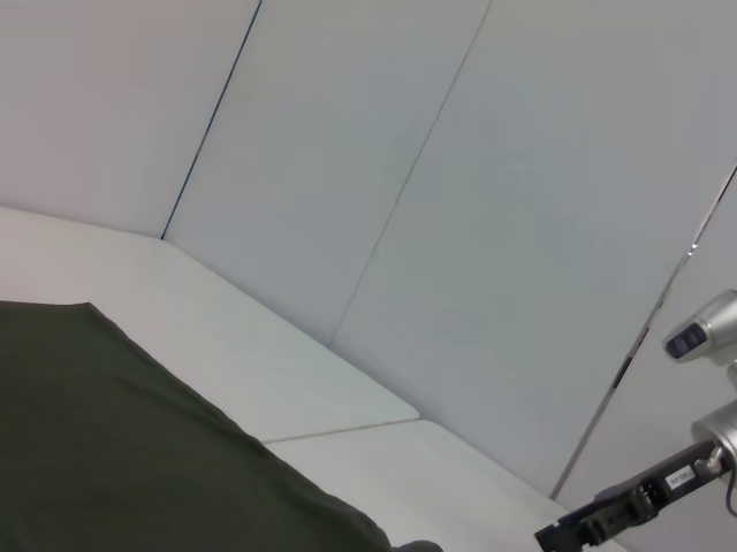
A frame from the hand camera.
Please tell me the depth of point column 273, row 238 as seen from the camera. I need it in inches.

Close to 43.5 inches.

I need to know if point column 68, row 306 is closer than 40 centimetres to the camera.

no

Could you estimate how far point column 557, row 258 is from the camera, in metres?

That's 0.894 metres.

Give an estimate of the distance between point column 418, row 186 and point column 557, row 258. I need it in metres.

About 0.222 metres apart.

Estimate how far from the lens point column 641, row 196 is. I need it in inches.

Looks like 33.6 inches.

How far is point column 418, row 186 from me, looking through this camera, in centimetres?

Approximately 99.5 centimetres.

